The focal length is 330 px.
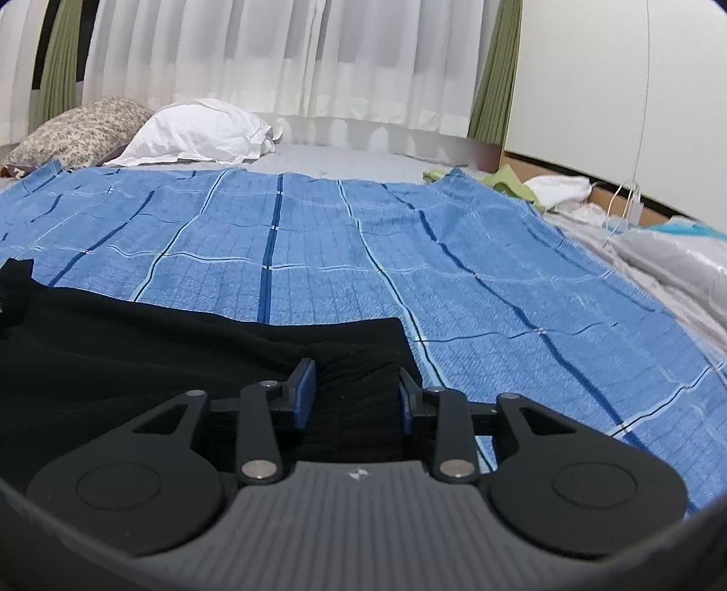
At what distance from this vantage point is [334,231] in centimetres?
38.7

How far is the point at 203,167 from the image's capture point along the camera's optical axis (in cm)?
75.2

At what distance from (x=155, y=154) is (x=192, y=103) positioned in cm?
22.2

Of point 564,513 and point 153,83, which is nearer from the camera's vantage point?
point 564,513

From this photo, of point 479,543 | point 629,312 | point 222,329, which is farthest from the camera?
point 629,312

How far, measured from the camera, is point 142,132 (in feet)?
2.570

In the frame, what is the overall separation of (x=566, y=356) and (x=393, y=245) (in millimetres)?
219

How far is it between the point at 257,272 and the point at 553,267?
34.7cm

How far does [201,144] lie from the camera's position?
82.6 centimetres

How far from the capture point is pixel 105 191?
1.427 ft

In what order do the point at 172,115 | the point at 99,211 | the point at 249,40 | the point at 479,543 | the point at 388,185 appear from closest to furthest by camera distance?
the point at 479,543
the point at 99,211
the point at 388,185
the point at 172,115
the point at 249,40

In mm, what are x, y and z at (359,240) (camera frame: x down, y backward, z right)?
(-52, -373, 1)

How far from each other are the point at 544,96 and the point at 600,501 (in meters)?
1.426

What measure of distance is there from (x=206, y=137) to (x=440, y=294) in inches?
34.04

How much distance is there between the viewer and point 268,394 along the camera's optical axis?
9.0cm

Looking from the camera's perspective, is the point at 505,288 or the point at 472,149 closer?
the point at 505,288

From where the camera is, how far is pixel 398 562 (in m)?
0.034

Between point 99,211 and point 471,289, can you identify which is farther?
point 99,211

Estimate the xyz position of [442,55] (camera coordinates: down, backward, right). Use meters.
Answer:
(-1.086, -1.281, 0.392)

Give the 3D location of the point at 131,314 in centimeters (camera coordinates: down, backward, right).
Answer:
(1.5, -15.6, -12.5)

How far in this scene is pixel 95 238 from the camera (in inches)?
11.62

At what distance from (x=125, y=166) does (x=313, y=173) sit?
56.2 cm

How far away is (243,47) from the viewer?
1.160m
